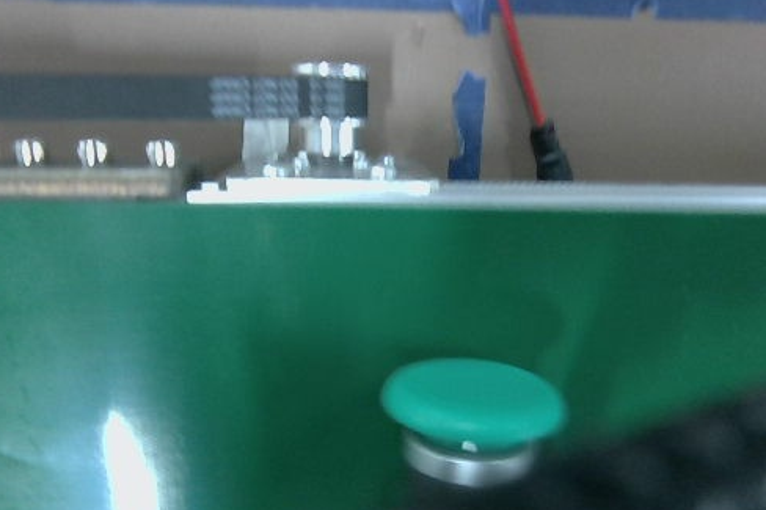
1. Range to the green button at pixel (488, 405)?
Approx. 6.2in.
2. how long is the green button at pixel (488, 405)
Approx. 1.6in.
